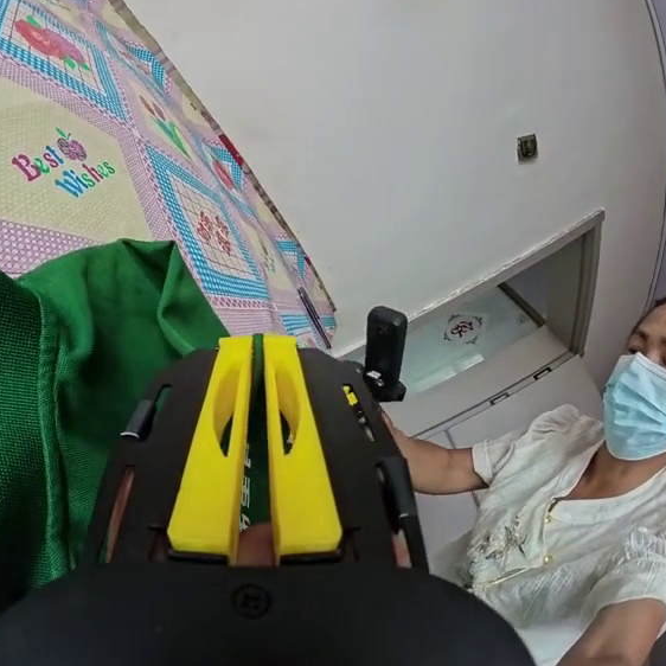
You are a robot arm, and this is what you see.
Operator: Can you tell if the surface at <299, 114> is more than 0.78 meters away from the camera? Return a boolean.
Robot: true
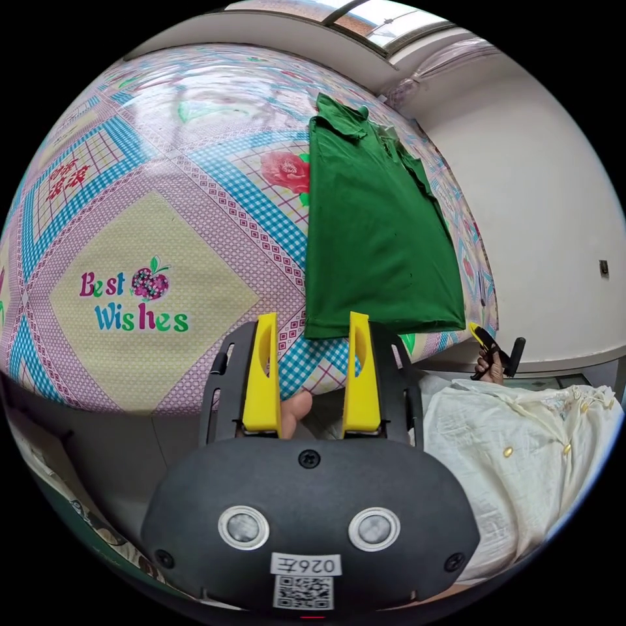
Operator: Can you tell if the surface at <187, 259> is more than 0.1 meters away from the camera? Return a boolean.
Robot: true
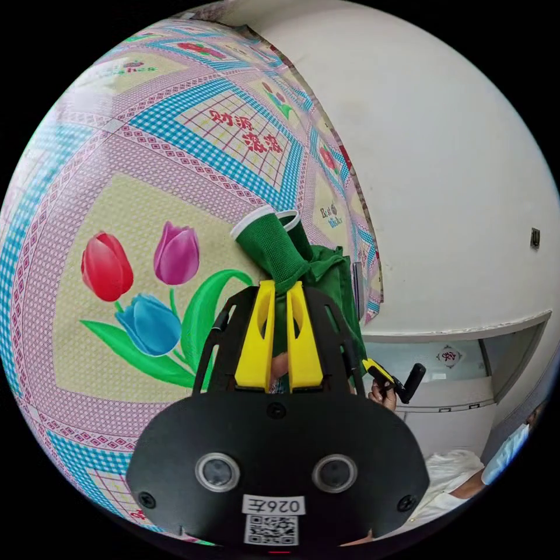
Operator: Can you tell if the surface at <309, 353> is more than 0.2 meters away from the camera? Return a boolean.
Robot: false
